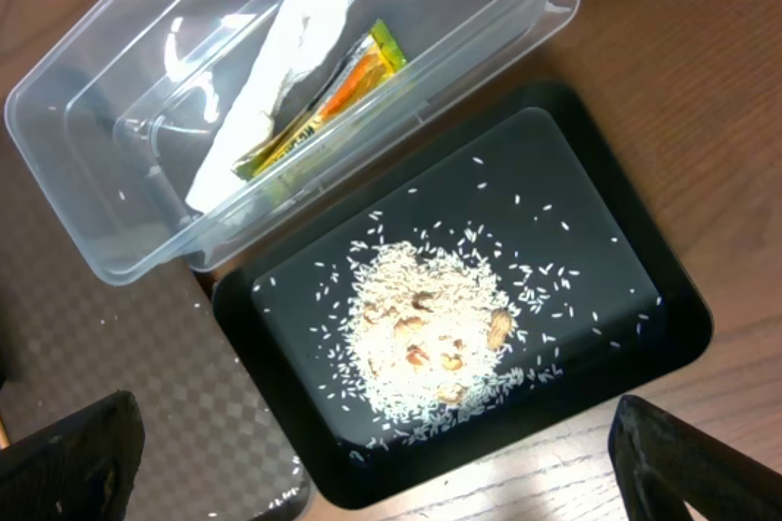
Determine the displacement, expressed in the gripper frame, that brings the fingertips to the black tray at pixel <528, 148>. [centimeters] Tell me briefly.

Should be 10.1 cm to the right, 1.0 cm up and 23.8 cm forward.

